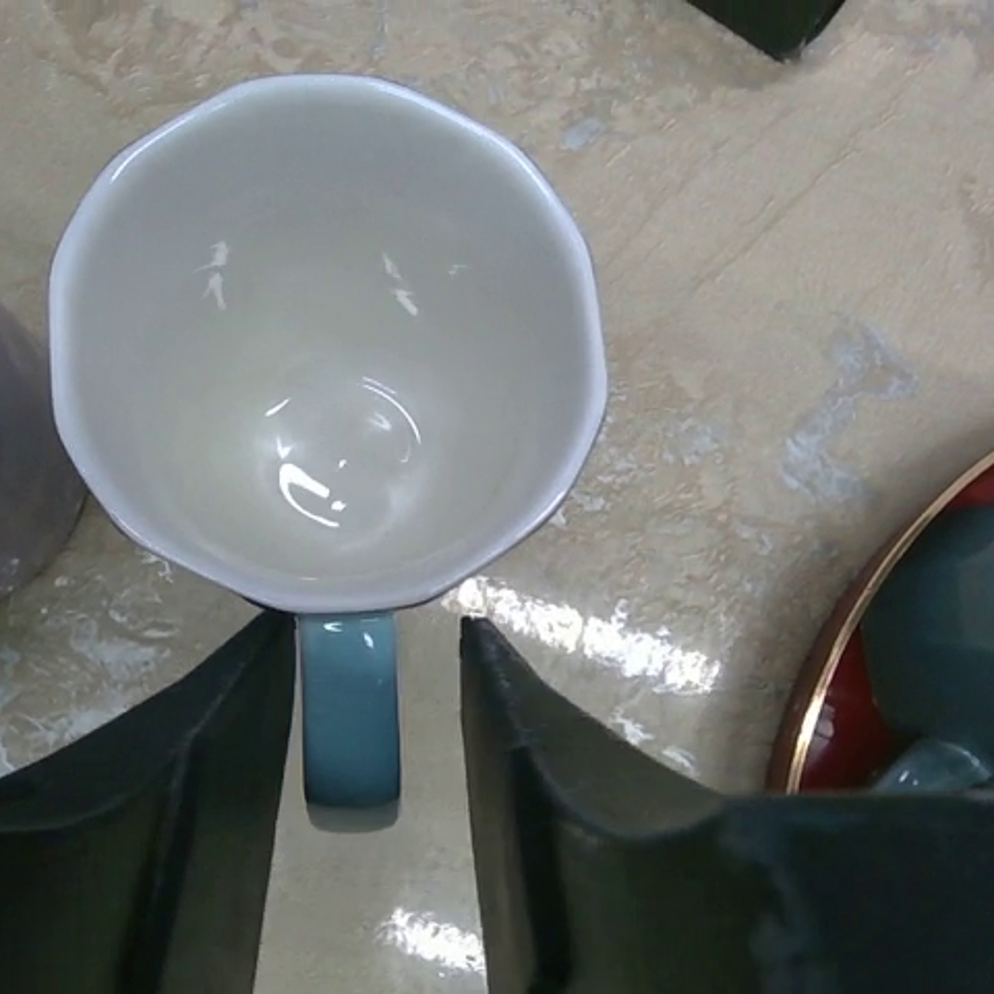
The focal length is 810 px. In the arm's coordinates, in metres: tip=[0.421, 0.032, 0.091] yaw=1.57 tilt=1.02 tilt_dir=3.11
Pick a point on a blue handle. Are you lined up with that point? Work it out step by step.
Blue handle: pixel (351, 715)
Going straight down, the gripper lands at: (376, 636)
Gap right in the image: about -0.004 m
Gap up in the image: about -0.012 m
Image right, in the arm's axes = (cos(yaw), sin(yaw)) = (cos(1.57), sin(1.57)) = (0.001, 1.000)
Image up, in the arm's axes = (-sin(yaw), cos(yaw)) = (-1.000, 0.001)
Move = gap right * image right + gap up * image up = -0.004 * (0.001, 1.000) + (-0.012) * (-1.000, 0.001) = (0.012, -0.004) m
Goal = tip + move = (0.421, 0.032) + (0.012, -0.004) = (0.433, 0.028) m
Distance to move = sqrt(0.012^2 + (-0.004)^2) = 0.013 m
Lined up (within 0.02 m)? 0.013 < 0.02, so yes
